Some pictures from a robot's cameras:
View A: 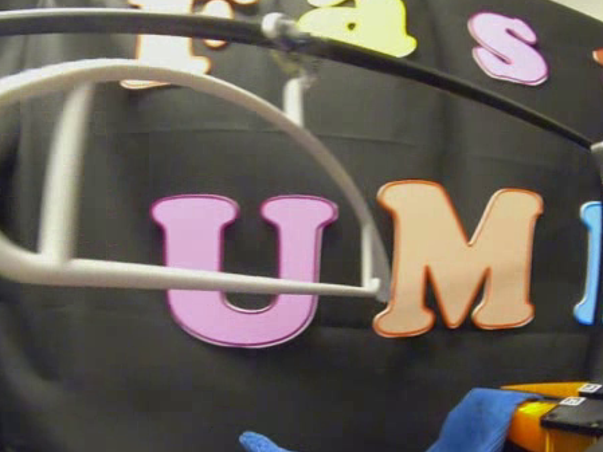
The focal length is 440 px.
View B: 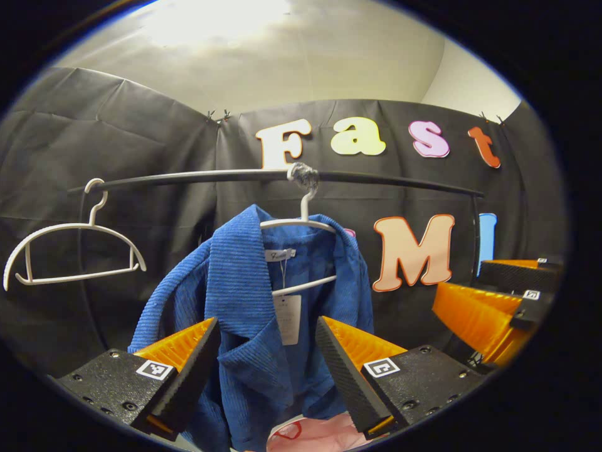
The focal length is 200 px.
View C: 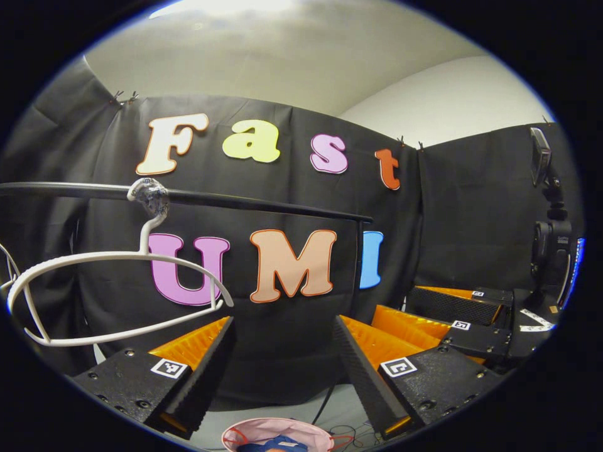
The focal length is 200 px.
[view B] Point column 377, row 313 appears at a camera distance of sixty-three centimetres.
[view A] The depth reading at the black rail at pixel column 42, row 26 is seventeen centimetres.
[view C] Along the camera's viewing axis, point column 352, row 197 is eighty-three centimetres out.
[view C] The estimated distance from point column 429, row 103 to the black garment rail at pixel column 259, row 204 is one hundred sixty-seven centimetres.
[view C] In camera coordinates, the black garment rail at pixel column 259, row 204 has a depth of twenty-six centimetres.
